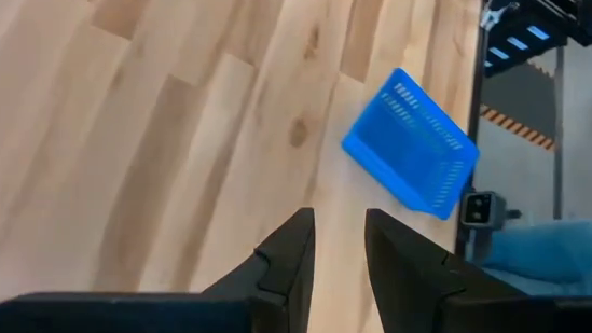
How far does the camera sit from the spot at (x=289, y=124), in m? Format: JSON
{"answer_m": 0.407}
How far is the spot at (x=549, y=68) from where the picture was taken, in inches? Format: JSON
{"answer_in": 77.0}
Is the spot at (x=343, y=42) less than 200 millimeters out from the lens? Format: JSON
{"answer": false}
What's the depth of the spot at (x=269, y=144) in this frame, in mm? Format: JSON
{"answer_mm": 394}
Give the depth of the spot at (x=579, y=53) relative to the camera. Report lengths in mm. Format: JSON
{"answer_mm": 2102}
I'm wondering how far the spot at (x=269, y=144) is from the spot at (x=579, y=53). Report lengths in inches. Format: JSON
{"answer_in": 102.4}
